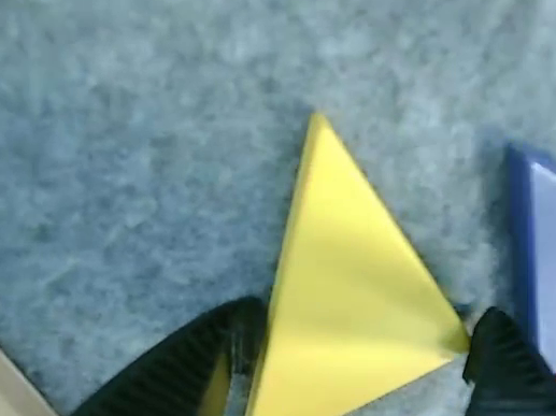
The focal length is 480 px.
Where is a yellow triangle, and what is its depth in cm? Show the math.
Pixel: (351, 302)
Endpoints: (272, 286), (464, 327)
Span in pixels = sqrt((464 - 272)^2 + (327 - 286)^2) = 196 px
True span: about 4.5 cm
Depth = focal length * true span / span in pixels = 480 * 4.5 / 196 = 11.0 cm
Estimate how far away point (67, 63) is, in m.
0.083
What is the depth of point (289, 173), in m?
0.096
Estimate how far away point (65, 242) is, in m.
0.101
